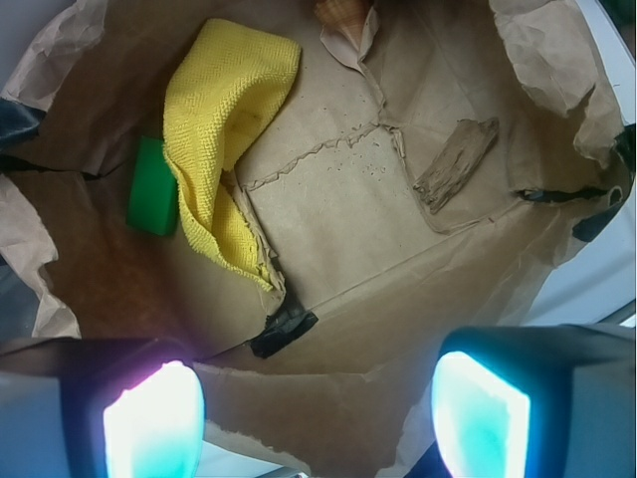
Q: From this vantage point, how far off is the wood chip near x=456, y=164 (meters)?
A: 0.204 m from the camera.
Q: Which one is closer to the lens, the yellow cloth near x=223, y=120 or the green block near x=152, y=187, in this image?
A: The yellow cloth is closer to the camera.
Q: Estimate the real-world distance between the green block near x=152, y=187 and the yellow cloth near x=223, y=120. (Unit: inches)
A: Roughly 2.7 in in a straight line.
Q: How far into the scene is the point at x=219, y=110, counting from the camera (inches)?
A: Roughly 7.2 in from the viewpoint.
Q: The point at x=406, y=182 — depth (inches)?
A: Close to 8.4 in.
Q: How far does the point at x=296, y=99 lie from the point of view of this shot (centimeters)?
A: I'd estimate 21.8 cm.
